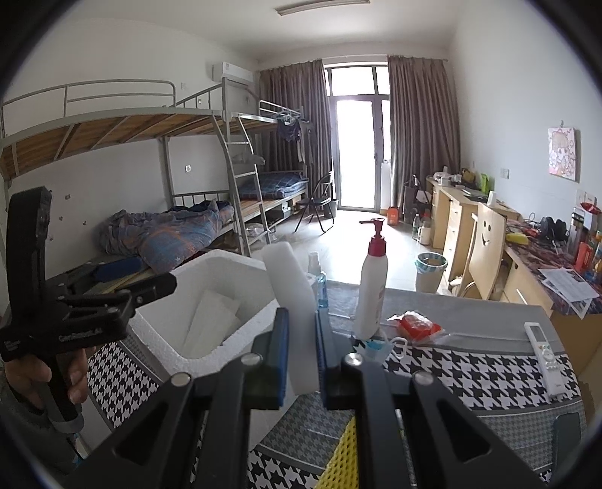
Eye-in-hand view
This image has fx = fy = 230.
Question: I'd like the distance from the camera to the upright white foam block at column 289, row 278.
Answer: about 13.0 cm

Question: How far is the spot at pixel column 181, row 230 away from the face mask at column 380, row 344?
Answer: about 149.8 cm

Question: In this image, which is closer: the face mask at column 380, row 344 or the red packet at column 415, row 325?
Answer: the face mask

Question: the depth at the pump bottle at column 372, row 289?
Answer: about 31.9 cm

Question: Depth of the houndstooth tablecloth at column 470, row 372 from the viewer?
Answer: about 25.4 cm

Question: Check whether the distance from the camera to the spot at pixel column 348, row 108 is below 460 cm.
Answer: yes

